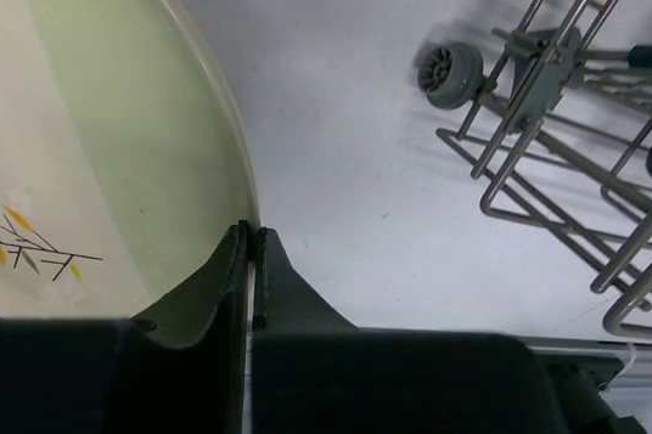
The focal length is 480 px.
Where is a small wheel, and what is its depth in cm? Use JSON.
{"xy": [450, 78], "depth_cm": 23.6}
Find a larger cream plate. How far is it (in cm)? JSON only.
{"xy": [69, 170], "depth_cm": 17.3}
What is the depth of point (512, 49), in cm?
20.3
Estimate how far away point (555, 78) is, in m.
0.190
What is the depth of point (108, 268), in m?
0.198
